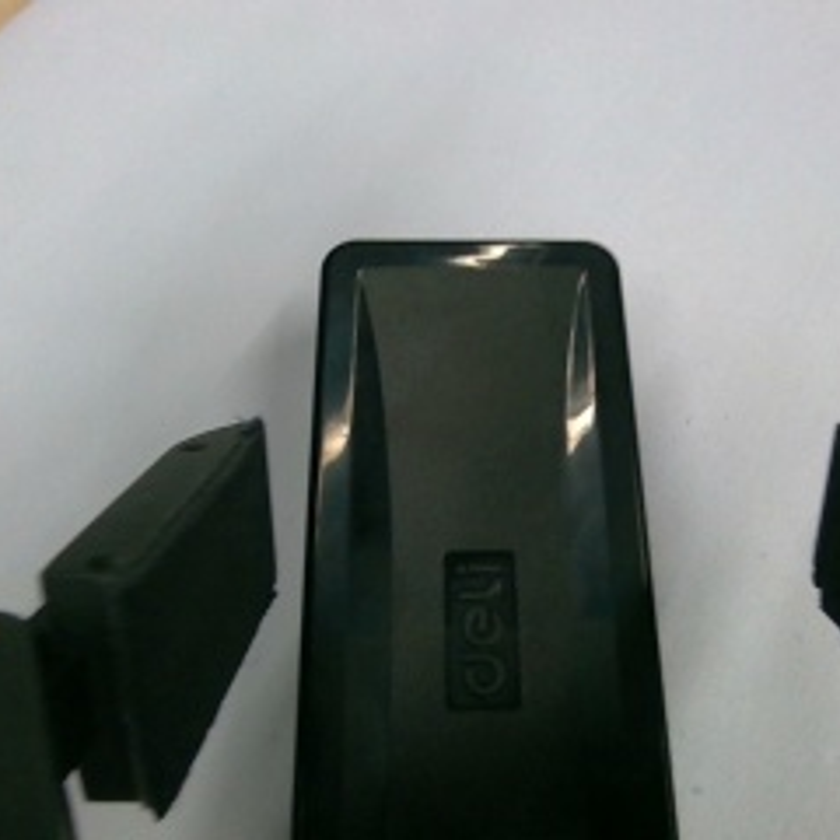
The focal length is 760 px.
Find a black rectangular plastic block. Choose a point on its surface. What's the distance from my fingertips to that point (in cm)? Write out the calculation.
Where the fingertips would meet: pixel (544, 470), depth ≈ 11.4 cm
Black rectangular plastic block: pixel (481, 698), depth ≈ 10.2 cm
Forward = object depth - fingertip depth = 10.2 - 11.4 = -1.2 cm
Right of the fingertips ≈ -0.9 cm
Down from the fingertips ≈ 3.0 cm
Distance = sqrt(forward^2 + right^2 + down^2) = sqrt((-1.2)^2 + (-0.9)^2 + 3.0^2) = 3.4 cm
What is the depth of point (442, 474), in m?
0.113
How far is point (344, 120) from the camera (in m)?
0.171
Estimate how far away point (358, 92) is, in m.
0.174
